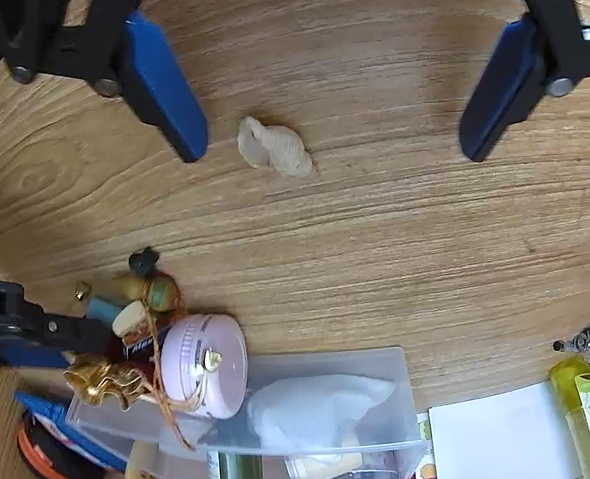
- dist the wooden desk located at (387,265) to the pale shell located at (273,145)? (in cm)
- Best guess: 9 cm.
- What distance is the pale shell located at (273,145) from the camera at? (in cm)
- 12 cm or so.
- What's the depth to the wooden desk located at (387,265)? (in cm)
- About 17 cm from the camera.
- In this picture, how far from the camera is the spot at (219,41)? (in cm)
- Close to 11 cm.
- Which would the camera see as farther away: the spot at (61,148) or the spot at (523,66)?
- Farther: the spot at (61,148)
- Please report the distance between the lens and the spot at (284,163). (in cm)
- I'd say 13 cm.
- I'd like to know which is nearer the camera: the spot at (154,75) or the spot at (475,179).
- The spot at (154,75).
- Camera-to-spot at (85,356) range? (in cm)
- Around 15 cm.
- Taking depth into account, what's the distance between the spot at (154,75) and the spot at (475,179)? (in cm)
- ~13 cm
